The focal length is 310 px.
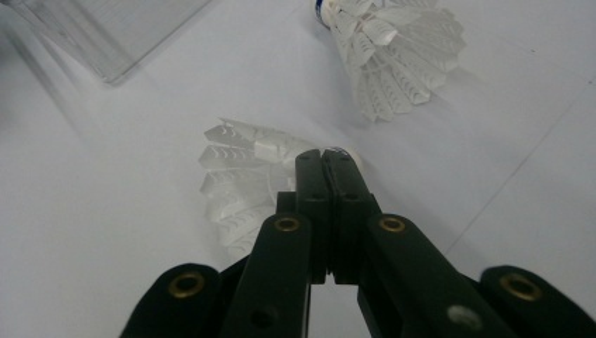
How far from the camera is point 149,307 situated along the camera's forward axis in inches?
2.05

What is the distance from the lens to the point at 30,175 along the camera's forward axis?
0.714 feet

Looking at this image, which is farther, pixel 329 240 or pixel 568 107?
pixel 568 107

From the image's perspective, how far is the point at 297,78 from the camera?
0.206m

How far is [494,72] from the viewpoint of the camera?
18.3cm

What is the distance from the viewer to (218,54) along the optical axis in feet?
0.741

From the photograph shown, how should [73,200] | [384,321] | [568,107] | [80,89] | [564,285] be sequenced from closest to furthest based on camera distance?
[384,321]
[564,285]
[568,107]
[73,200]
[80,89]

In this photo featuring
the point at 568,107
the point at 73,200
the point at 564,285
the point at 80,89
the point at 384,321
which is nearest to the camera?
the point at 384,321

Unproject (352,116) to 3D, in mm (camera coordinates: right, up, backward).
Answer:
(34, 33, -189)

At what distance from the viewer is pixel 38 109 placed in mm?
240

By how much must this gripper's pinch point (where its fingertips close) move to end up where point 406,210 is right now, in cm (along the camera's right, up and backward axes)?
(5.0, -1.6, -5.2)

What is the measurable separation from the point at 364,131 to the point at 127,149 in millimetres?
161

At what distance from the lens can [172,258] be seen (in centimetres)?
17.8

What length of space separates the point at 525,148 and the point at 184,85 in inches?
8.61

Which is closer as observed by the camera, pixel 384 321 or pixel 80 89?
pixel 384 321

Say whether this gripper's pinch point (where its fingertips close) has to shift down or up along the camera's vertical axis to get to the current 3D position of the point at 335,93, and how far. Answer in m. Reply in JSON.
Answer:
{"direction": "up", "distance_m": 0.055}

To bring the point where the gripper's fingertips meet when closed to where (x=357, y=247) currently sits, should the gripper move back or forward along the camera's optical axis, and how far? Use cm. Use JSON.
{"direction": "back", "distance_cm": 3.2}

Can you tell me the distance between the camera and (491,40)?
0.627 ft

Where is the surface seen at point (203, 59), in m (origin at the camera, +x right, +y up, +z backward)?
(-0.070, 0.081, -0.227)

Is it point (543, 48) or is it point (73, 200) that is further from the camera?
point (73, 200)

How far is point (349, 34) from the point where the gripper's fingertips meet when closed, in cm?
9.1

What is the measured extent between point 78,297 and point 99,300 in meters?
0.015

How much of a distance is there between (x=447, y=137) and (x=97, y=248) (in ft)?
0.725

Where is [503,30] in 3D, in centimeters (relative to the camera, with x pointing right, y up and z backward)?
(13.1, 8.8, -19.2)

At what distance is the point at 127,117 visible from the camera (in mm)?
221

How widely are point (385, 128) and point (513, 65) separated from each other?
87 millimetres

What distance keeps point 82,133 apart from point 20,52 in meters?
0.123
